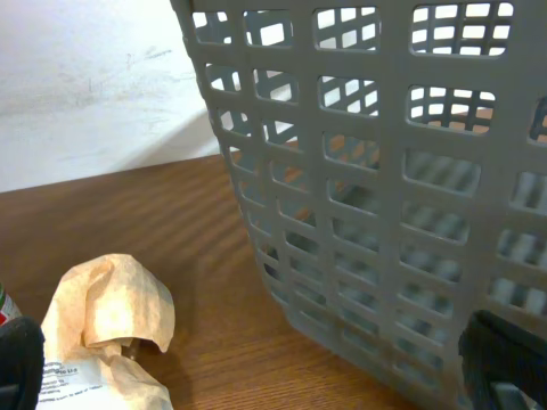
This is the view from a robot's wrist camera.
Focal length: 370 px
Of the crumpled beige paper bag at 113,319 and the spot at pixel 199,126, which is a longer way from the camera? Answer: spot at pixel 199,126
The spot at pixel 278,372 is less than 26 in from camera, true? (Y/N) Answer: Y.
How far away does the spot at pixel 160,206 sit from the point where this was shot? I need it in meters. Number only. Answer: 0.502
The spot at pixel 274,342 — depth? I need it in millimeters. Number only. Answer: 298
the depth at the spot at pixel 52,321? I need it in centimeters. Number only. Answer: 24.9
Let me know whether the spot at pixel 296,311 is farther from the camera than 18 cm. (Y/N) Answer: Y.
